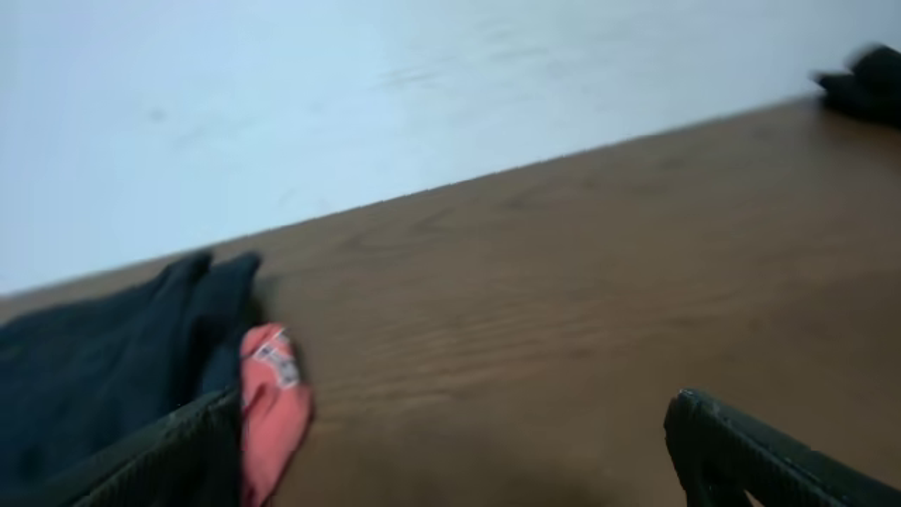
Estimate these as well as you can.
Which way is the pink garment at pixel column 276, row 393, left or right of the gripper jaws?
For alignment with the pink garment at pixel column 276, row 393, the direction of travel is left.

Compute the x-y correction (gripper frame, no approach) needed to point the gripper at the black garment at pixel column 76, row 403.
The alignment correction needed for the black garment at pixel column 76, row 403 in gripper coordinates is 20.3 centimeters left and 10.7 centimeters down.

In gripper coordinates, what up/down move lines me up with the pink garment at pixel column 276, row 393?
The gripper's vertical error to the pink garment at pixel column 276, row 393, expressed in its own frame, is 13.9 centimeters down.

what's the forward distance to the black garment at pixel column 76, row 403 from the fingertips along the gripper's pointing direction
The gripper's remaining advance to be level with the black garment at pixel column 76, row 403 is 11.1 centimeters.

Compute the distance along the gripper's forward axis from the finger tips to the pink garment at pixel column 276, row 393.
The approach depth from the fingertips to the pink garment at pixel column 276, row 393 is about 15.4 centimeters.

